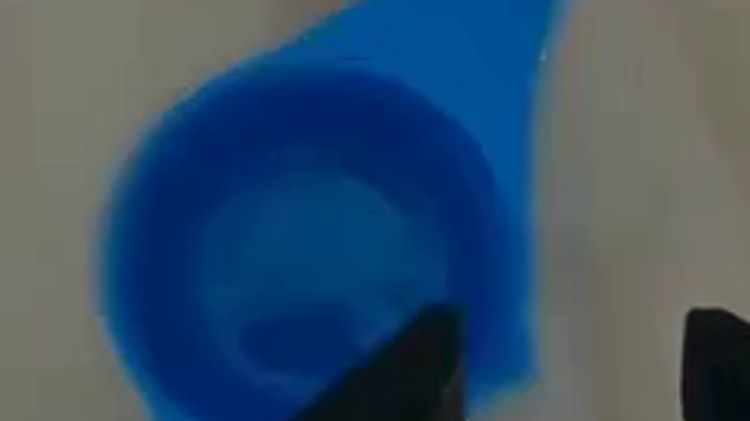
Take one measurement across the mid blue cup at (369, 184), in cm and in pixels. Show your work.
Real span ≈ 8.0 cm
Opposite edges: (267, 52), (524, 382)
Apparent span = √((524 − 267)² + (382 − 52)²) = 418 px
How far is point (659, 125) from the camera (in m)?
0.26
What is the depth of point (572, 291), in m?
0.25
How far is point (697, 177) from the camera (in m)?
0.26
